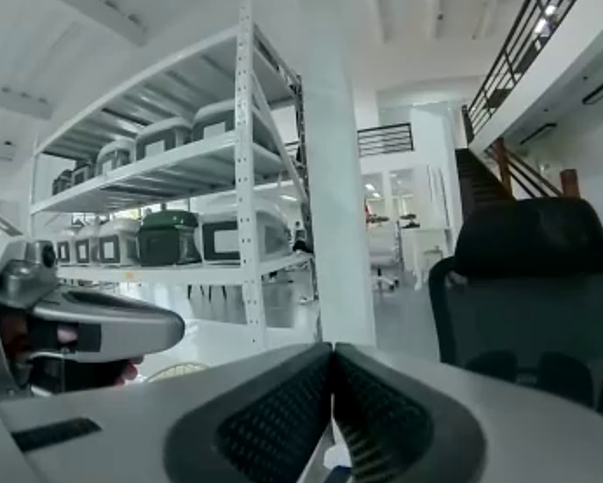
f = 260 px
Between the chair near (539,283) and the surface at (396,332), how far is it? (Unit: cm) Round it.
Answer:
159 centimetres.
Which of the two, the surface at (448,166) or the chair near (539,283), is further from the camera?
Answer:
The surface at (448,166).
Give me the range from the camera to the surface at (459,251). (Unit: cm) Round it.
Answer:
56 centimetres.
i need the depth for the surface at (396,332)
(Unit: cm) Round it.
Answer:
191 centimetres.
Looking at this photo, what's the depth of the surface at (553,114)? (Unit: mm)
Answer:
2887 millimetres.
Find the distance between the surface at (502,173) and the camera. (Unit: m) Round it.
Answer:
3.90 metres.
